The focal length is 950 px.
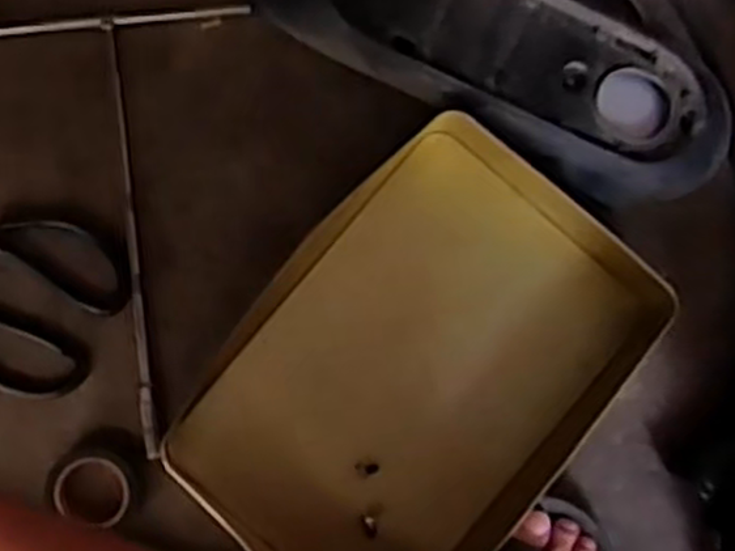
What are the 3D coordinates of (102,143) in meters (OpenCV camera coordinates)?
(-0.185, -0.091, 0.663)

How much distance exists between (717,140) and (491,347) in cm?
21.8

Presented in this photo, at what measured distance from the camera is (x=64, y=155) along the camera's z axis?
0.660m

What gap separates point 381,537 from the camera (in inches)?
25.84

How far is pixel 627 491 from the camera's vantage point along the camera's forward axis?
70.1cm

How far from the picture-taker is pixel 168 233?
2.187 ft

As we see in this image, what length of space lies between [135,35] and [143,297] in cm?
18.5

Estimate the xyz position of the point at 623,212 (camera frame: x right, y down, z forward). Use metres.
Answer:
(0.183, -0.043, 0.702)

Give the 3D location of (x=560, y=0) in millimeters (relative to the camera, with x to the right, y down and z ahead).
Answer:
(130, -185, 679)

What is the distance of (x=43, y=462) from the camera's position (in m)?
0.644

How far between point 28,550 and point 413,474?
1.215 feet

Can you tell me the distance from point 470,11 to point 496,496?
1.112 feet

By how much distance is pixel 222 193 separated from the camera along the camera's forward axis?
0.676m

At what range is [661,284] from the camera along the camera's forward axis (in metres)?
0.655

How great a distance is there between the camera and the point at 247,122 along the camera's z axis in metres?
0.686

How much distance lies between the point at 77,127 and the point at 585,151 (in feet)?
1.150

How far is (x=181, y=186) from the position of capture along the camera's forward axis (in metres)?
0.673

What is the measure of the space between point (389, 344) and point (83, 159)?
0.250 metres
